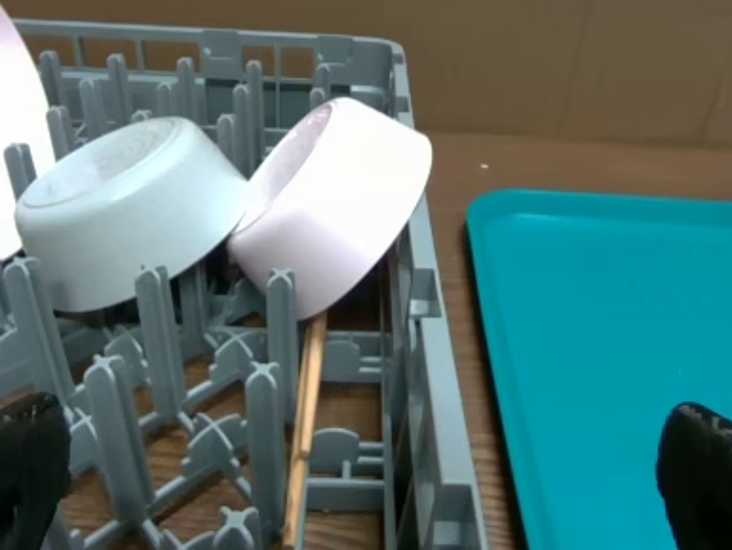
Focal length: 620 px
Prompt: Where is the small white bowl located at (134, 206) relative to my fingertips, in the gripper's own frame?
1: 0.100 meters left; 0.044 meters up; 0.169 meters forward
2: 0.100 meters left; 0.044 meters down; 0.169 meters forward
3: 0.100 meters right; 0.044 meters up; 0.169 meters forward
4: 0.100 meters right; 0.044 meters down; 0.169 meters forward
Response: 2: 0.100 meters left; 0.044 meters down; 0.169 meters forward

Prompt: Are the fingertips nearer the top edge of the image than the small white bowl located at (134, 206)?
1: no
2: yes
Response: 1: no

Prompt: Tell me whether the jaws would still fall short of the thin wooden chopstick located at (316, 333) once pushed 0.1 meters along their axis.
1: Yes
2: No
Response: 1: Yes

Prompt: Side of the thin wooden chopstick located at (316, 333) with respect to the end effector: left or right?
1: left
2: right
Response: 1: left

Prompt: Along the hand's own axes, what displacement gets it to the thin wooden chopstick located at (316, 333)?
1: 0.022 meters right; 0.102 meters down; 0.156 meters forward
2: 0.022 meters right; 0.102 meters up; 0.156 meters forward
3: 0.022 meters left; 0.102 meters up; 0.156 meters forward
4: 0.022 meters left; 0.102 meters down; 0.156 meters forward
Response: 4: 0.022 meters left; 0.102 meters down; 0.156 meters forward

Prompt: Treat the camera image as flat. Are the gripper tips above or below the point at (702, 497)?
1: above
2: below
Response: 1: above

